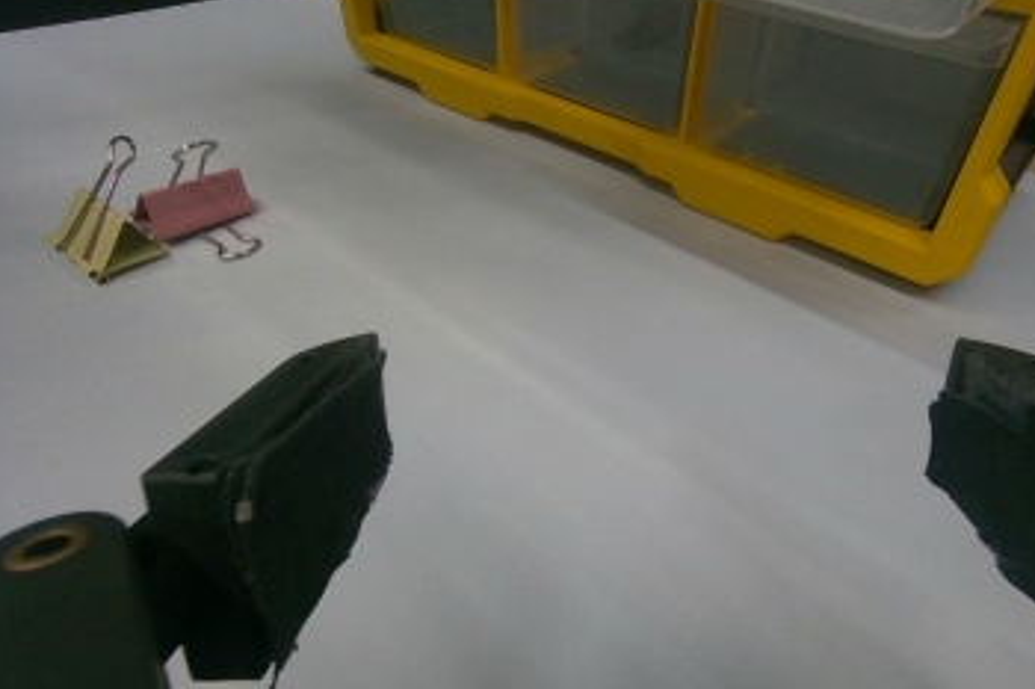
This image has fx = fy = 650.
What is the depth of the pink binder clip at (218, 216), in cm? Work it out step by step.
Actual size ≈ 4.7 cm
Endpoints: (172, 178), (259, 250)
Size in pixels = √((259 − 172)² + (250 − 178)²) = 113 px
Depth = focal length × actual size ÷ size in pixels = 650 × 4.7 ÷ 113 = 27.0 cm
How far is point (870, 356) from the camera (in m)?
0.24
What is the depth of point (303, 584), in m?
0.07
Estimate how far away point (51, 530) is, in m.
0.06
